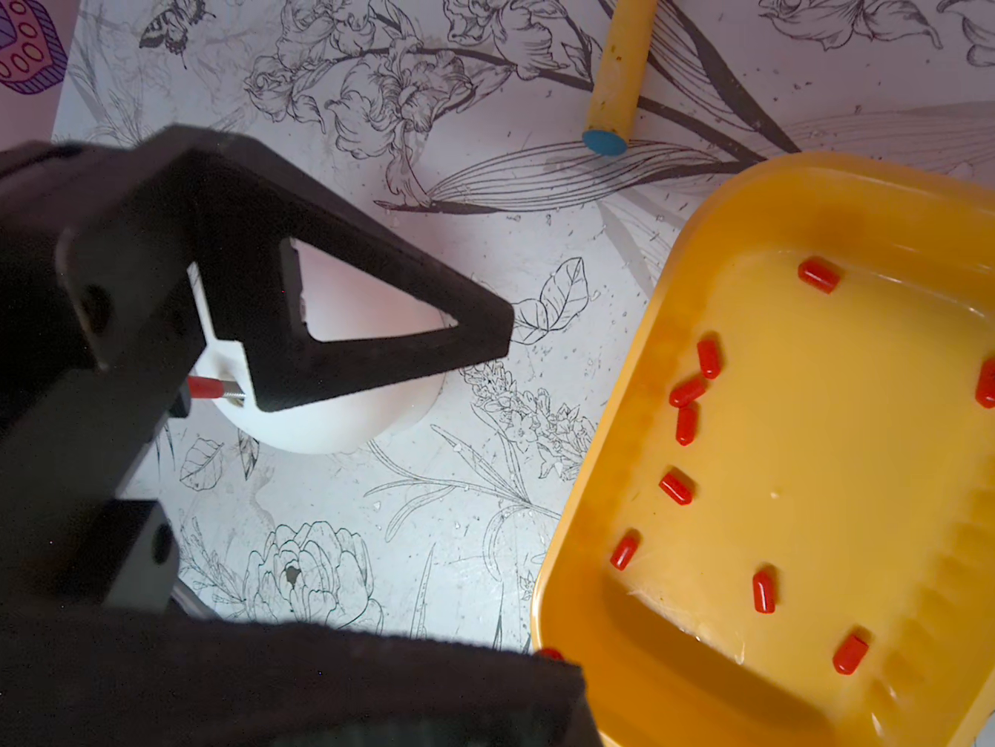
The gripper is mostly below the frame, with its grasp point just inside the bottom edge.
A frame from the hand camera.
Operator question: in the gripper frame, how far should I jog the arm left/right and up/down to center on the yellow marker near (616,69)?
right 0.036 meters and up 0.130 meters

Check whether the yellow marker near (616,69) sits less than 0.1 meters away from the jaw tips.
no

